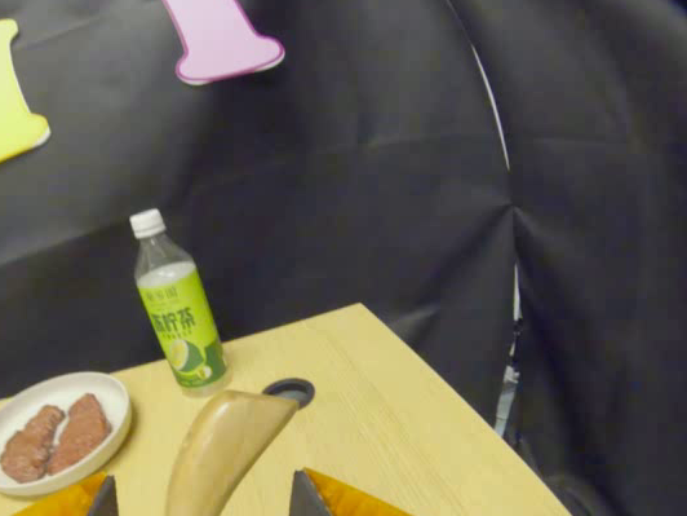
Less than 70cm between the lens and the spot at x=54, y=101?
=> yes
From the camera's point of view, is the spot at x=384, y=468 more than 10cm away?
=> yes
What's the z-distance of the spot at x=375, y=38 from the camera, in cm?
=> 60.0cm
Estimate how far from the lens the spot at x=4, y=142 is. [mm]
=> 429mm
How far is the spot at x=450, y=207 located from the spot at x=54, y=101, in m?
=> 0.649m
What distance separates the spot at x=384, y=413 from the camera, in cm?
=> 33.0cm
